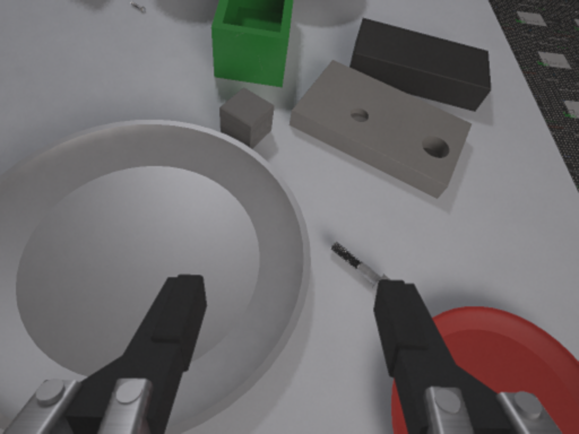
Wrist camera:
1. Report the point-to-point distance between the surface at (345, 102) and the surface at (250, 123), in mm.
92 mm
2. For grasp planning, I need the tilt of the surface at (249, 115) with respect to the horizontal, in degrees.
1 degree
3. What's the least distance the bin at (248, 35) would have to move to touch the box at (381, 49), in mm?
61 mm
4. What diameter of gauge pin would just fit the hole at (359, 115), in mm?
16 mm
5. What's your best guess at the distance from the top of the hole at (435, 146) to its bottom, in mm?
15 mm
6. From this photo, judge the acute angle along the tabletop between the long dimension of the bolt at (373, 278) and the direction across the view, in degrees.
41 degrees
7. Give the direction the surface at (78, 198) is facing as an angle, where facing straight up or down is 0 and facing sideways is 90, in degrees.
0 degrees
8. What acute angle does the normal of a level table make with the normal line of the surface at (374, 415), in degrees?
0 degrees
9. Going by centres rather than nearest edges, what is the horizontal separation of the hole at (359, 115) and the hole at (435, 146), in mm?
67 mm
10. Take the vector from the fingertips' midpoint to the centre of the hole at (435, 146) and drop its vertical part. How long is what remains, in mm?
215 mm
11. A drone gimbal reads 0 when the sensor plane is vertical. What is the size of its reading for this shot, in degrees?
59 degrees
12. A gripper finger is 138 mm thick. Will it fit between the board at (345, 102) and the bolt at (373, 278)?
no
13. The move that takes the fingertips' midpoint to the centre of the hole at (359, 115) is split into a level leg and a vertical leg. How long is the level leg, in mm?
209 mm
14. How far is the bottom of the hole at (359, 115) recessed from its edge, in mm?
6 mm
